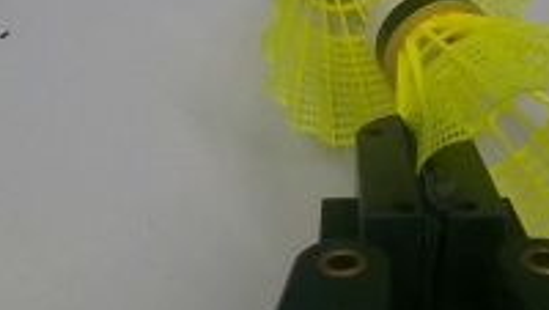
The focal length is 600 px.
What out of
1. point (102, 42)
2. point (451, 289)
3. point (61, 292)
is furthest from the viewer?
point (102, 42)

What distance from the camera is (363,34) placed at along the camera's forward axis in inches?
6.50

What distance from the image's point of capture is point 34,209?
15.0 centimetres

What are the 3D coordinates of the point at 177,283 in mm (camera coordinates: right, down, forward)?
(-21, 28, 138)

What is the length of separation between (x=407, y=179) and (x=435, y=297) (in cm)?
1.7

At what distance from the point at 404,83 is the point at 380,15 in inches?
1.22

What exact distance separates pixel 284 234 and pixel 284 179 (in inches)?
0.58

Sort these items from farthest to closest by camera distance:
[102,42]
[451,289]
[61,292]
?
[102,42] > [61,292] > [451,289]

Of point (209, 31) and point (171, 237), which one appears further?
point (209, 31)

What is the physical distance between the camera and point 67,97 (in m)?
0.167

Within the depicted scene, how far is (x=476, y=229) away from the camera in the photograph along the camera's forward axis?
74mm

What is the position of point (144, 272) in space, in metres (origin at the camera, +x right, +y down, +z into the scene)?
(-0.028, 0.026, 0.140)

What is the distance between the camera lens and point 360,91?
0.157m

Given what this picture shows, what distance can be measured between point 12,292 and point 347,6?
0.110m

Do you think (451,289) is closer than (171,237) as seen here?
Yes

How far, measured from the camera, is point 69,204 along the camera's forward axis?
150 millimetres

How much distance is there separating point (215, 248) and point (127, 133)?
4.1 cm

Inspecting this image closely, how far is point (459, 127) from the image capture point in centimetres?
9.1

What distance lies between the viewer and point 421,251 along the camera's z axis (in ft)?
0.251

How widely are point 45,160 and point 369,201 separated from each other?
4.10 inches

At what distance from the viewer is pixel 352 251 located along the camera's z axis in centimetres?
7.3

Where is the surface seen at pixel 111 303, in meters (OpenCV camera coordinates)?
(-0.034, 0.032, 0.137)
